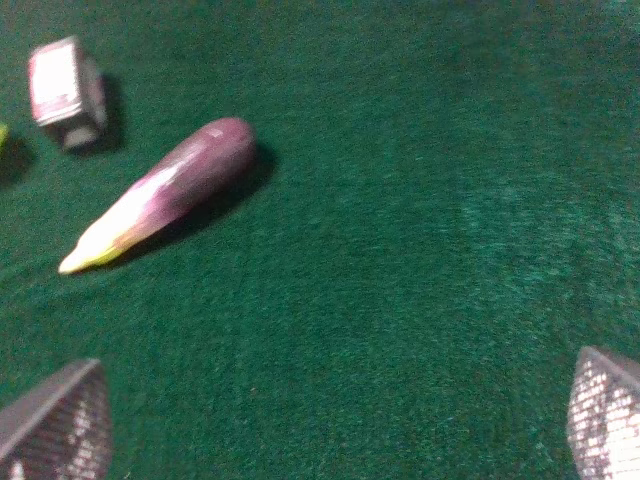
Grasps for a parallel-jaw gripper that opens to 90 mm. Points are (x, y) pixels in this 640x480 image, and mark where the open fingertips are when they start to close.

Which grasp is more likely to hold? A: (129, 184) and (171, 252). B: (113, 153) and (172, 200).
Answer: A

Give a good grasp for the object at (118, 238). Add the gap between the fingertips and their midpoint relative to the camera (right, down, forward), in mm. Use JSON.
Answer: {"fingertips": [[145, 164], [218, 226]], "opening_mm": 86, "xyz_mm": [-110, -36, 475]}

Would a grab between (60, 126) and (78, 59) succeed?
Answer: No

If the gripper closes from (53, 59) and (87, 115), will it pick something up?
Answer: No

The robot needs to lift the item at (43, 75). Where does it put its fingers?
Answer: [[27, 110], [113, 88]]

